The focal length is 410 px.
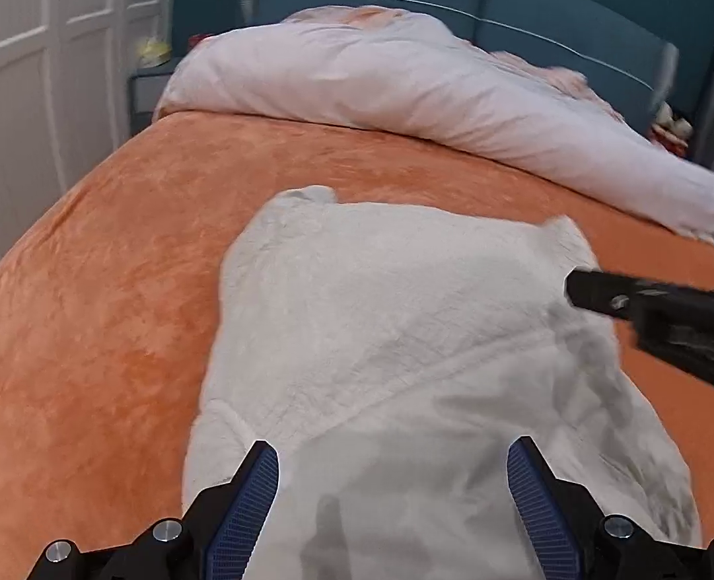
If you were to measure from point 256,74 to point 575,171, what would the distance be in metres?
0.71

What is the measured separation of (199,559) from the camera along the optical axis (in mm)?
61

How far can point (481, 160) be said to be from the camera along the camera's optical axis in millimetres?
820

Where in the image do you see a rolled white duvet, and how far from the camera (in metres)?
(458, 106), 0.760 metres

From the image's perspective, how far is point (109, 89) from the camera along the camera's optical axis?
4.236ft

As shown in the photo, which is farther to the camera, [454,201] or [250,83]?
[250,83]

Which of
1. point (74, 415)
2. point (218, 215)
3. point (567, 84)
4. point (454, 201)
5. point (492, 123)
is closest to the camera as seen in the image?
point (74, 415)

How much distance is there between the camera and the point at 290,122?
2.770 feet

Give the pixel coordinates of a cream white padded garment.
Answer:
[411,403]

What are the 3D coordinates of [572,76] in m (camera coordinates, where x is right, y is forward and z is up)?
(0.735, 1.168, 0.793)

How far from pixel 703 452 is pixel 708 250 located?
2.558 feet

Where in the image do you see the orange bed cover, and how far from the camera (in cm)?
(82, 324), 34.1 cm

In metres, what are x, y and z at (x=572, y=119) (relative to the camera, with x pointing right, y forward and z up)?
(0.451, 0.745, 0.388)

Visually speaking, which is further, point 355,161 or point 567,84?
point 567,84

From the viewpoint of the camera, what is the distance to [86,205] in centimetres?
50.1

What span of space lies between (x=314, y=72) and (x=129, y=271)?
587 mm

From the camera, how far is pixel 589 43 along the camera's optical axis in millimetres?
1296

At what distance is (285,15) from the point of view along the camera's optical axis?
133.1 centimetres

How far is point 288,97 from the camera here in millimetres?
804

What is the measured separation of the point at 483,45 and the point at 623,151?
92.3cm
